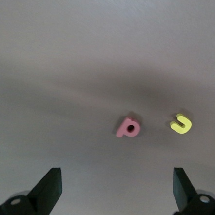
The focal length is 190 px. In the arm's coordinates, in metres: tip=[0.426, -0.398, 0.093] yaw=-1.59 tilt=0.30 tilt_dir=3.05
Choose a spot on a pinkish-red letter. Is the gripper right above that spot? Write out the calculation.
Pinkish-red letter: at (127, 126)
Spot straight below the gripper: (123, 117)
Offset right in the picture ≈ 0.005 m
Offset up in the picture ≈ -0.011 m
Picture right, in the arm's axes = (cos(yaw), sin(yaw)) = (cos(-1.59), sin(-1.59)) = (-0.019, -1.000)
Picture up, in the arm's axes = (-sin(yaw), cos(yaw)) = (1.000, -0.019)
Move = offset right · picture right + offset up · picture up = 0.005 · (-0.019, -1.000) + (-0.011) · (1.000, -0.019) = (-0.011, -0.005) m
Goal = tip + move = (0.426, -0.398) + (-0.011, -0.005) = (0.415, -0.403) m
Distance to move = √((-0.011)² + (-0.005)²) = 0.012 m
Lined up (within 0.02 m)? 0.012 < 0.02, so yes
